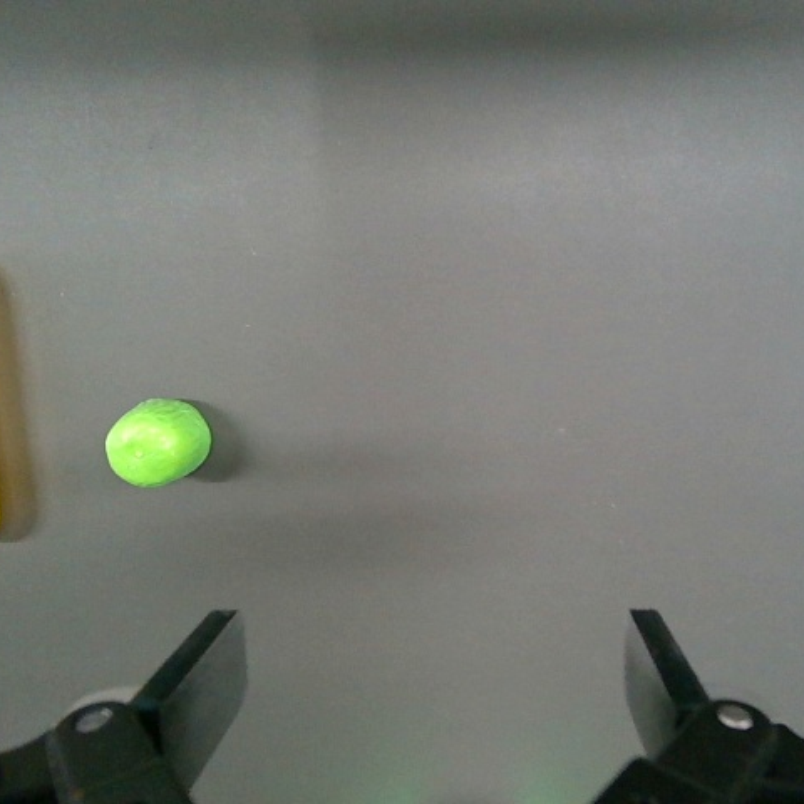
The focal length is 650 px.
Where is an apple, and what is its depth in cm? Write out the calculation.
Position in the image: (159, 443)
Endpoints: (138, 404), (177, 480)
Span in pixels = √((177 - 138)² + (480 - 404)²) = 85 px
Actual span ≈ 7.2 cm
Distance = focal length × actual span / span in pixels = 650 × 7.2 / 85 = 55.1 cm
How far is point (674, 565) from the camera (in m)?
0.608
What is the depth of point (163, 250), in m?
0.552
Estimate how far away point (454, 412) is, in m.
0.579
